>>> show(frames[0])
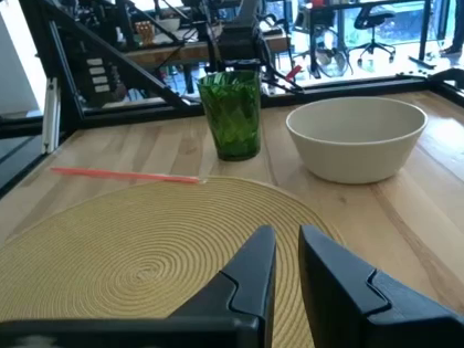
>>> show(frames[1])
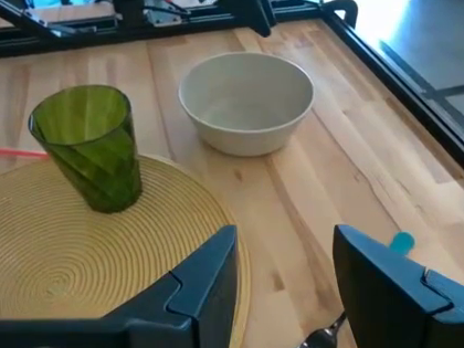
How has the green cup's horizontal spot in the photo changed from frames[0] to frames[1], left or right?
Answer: Left
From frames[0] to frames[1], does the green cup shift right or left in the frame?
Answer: Left
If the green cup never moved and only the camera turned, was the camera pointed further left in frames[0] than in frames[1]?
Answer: Yes
